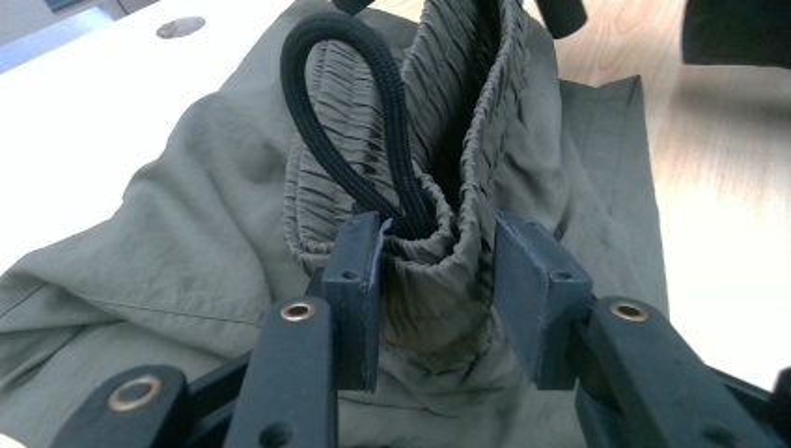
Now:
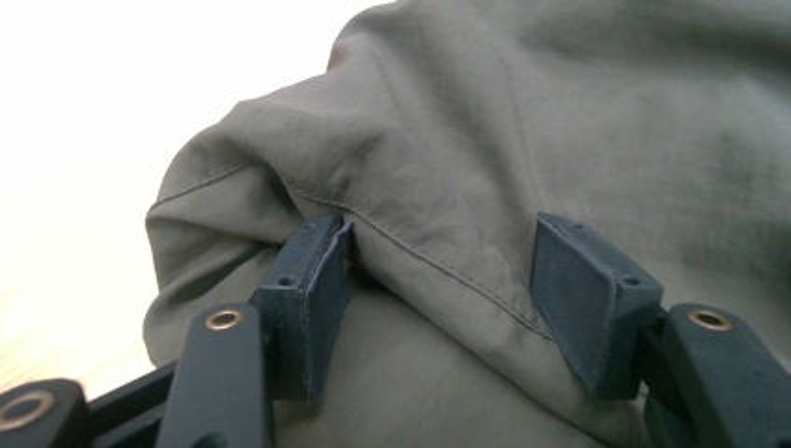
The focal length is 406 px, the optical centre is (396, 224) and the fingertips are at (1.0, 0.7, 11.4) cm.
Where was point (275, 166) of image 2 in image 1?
[66, 285]
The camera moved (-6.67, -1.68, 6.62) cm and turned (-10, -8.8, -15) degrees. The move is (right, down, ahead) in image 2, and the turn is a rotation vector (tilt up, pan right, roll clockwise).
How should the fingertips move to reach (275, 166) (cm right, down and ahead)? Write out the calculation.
In image 1: (66, 285)
Lens distortion: small
Corrected for the turn = (66, 285) rotated by (10, 8.8, 15) degrees = (161, 140)
Parallax in x = 161 − 275 = -114 px
Pixels from centre = 161 − 396 = -235 px
Depth = (focal length × move right − pixels from centre × move ahead) ÷ parallax = (406 × (-6.67) − (-235) × 6.62) ÷ (-114) = (-2708.02 − (-1555.7)) ÷ (-114) = -1152.32 ÷ (-114) = 10.1 cm
Right of the camera = (x − centre x) × depth ÷ focal length = (275 − 396) × 10.1 ÷ 406 = -3.0 cm
Down from the camera = (y − centre y) × depth ÷ focal length = (166 − 224) × 10.1 ÷ 406 = -1.4 cm
From the fingertips = (right, down, depth) − fingertips = (-3.0, -1.4, 10.1) − (1.0, 0.7, 11.4) = (-4.0, -2.1, -1.3) cm
Between the fingers? no
